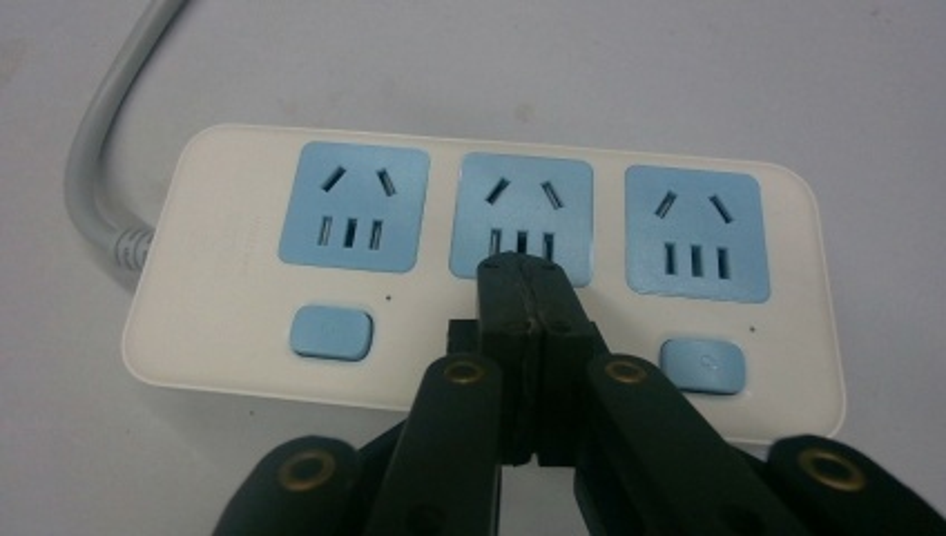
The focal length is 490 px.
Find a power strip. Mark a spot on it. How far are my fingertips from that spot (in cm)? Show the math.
Where the fingertips would meet: at (510, 295), depth ≈ 11.2 cm
Power strip: at (224, 311), depth ≈ 11.4 cm
Forward = object depth - fingertip depth = 11.4 - 11.2 = 0.2 cm
Right of the fingertips ≈ -6.8 cm
Down from the fingertips ≈ 0.4 cm
Distance = √(forward² + right² + down²) = √(0.2² + (-6.8)² + 0.4²) = 6.8 cm
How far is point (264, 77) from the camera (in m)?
0.17
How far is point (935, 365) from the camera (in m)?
0.14
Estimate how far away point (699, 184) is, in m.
0.12
